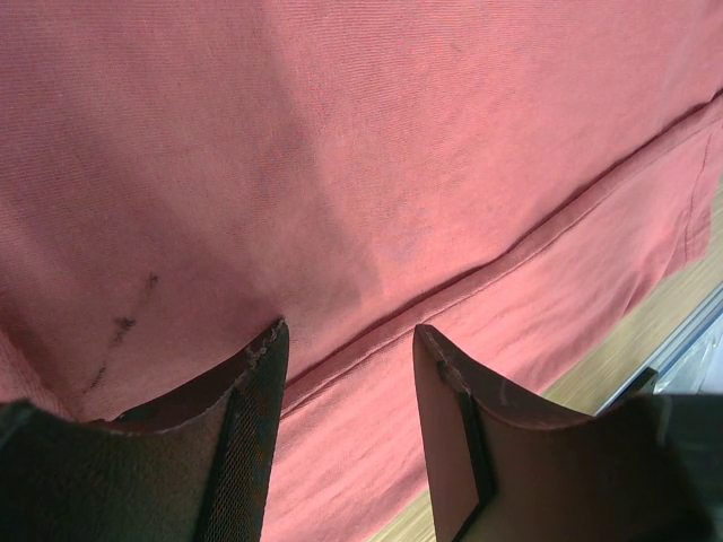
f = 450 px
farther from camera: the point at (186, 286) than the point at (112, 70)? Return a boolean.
True
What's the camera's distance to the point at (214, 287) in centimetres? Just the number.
12.7
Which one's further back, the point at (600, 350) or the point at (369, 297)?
point at (600, 350)
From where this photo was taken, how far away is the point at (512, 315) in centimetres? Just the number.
22.7
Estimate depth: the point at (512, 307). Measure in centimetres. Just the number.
22.3
